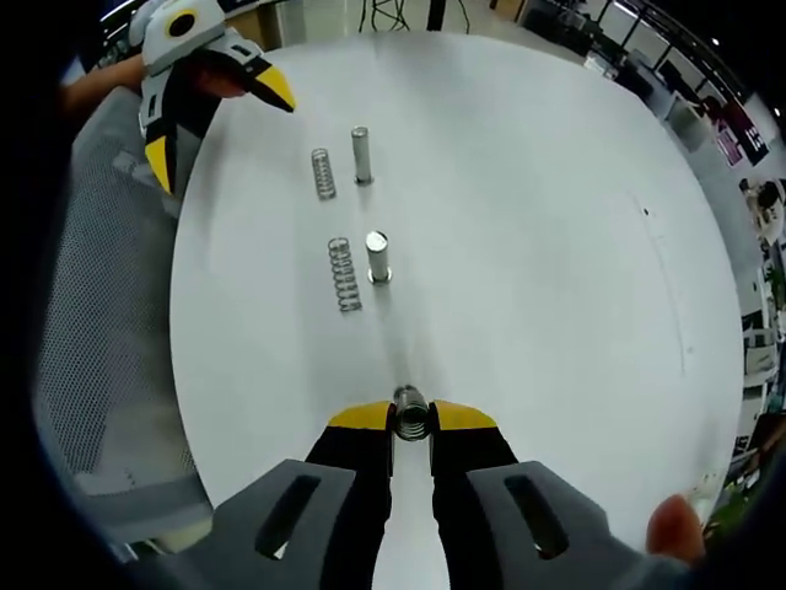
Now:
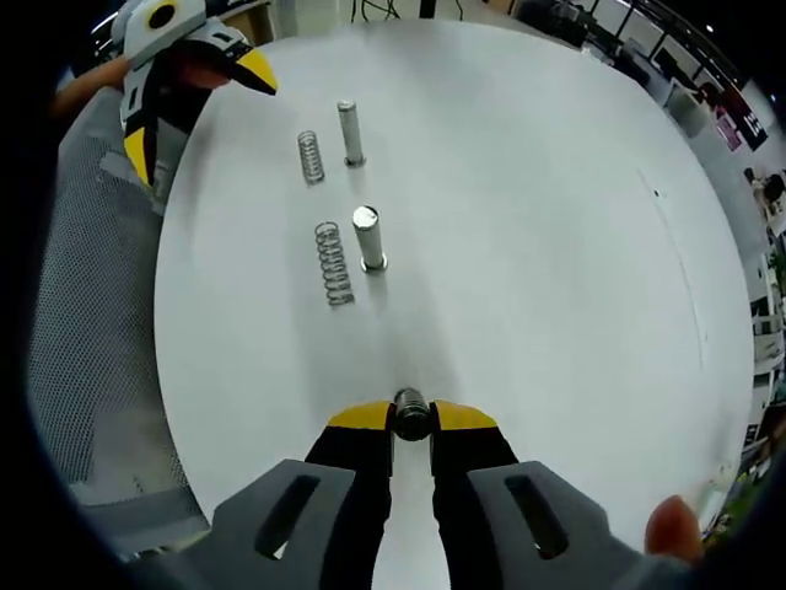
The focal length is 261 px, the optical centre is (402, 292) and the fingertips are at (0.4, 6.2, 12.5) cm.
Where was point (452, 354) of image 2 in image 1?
[445, 359]
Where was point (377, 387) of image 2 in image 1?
[377, 388]
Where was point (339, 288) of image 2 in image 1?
[349, 296]
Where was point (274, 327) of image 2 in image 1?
[288, 330]
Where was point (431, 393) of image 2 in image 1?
[425, 394]
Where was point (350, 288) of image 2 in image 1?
[358, 297]
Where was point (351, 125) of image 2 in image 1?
[363, 147]
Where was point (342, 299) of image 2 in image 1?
[351, 306]
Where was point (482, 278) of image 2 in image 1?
[474, 291]
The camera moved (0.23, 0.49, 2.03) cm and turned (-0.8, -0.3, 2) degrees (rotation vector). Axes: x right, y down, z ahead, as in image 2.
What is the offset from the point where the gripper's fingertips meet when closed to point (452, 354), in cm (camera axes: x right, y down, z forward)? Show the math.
Match in image 1: (445, 359)
Lens distortion: small
Corrected for the turn = (445, 359) rotated by (0.8, 0.3, -2) degrees = (448, 354)
Shift in x = 448 − 452 = -4 px, too small to triangulate
Depth ≈ 15.1 cm
Right of the camera ≈ 3.0 cm
Down from the camera ≈ 3.7 cm
Offset = (right, down, depth) − fingertips = (3.0, 3.7, 15.1) − (0.4, 6.2, 12.5) = (2.6, -2.5, 2.6) cm
Between the fingers? no
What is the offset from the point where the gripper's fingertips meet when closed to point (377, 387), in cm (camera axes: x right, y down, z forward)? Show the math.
Match in image 1: (377, 388)
Lens distortion: small
Corrected for the turn = (377, 388) rotated by (0.8, 0.3, -2) degrees = (382, 385)
Shift in x = 382 − 377 = 5 px, too small to triangulate
Depth ≈ 14.4 cm
Right of the camera ≈ -1.4 cm
Down from the camera ≈ 5.5 cm
Offset = (right, down, depth) − fingertips = (-1.4, 5.5, 14.4) − (0.4, 6.2, 12.5) = (-1.8, -0.7, 1.9) cm
Between the fingers? no
